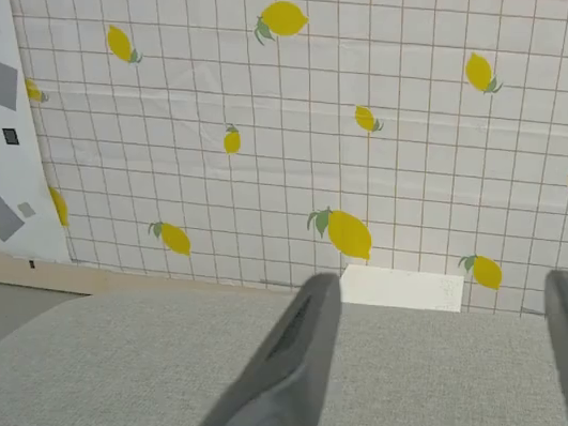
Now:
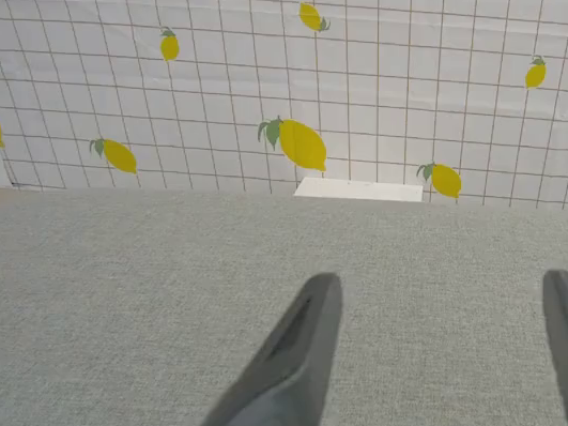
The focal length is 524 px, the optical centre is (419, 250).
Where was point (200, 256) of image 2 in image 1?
hidden
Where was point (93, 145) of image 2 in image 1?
[152, 227]
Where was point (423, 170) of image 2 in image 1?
[464, 262]
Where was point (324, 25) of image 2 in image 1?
[377, 126]
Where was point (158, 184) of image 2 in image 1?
[209, 266]
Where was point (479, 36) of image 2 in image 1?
[524, 139]
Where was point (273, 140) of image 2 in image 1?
[321, 229]
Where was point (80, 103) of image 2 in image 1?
[144, 188]
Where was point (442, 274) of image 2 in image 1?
[501, 403]
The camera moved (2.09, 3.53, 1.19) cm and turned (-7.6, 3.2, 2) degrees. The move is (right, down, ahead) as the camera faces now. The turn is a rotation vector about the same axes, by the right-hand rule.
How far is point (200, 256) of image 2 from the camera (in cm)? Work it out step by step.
In image 1: hidden, so can't triangulate
Estimated depth ≈ 33.4 cm
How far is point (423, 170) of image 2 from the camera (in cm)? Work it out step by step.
In image 1: (464, 262)
Lens distortion: small
Without the rotation = (464, 262) rotated by (7.6, -3.2, -2) degrees = (434, 191)
Parallax in y = 191 - 170 = 21 px
Pixels from centre = 191 - 250 = -59 px
Depth = (focal length × move down - pixels from centre × move ahead) / parallax = (524 × 3.53 - (-59) × 1.19) / 21 = (1849.72 - (-70.21)) / 21 = 1919.93 / 21 = 91.4 cm
